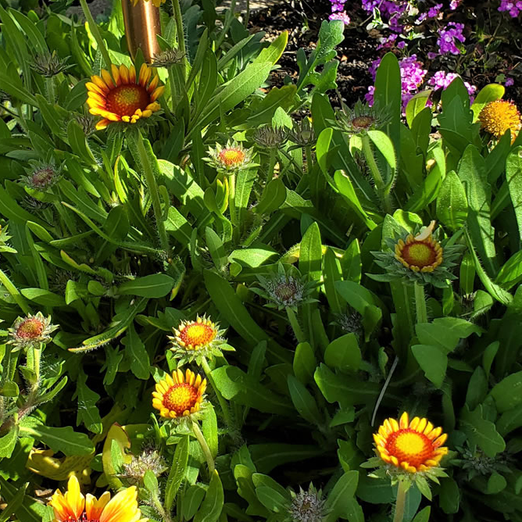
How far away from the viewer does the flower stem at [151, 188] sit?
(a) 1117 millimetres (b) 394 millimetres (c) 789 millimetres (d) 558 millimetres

d

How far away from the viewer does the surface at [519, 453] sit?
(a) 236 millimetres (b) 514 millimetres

b

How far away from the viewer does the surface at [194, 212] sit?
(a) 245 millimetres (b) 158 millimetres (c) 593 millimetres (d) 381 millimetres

c

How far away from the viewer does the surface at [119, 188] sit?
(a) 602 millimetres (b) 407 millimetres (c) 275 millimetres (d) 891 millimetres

a

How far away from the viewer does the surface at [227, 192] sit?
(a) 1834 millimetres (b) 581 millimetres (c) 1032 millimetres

b

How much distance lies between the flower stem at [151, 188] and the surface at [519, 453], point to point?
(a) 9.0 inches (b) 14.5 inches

a

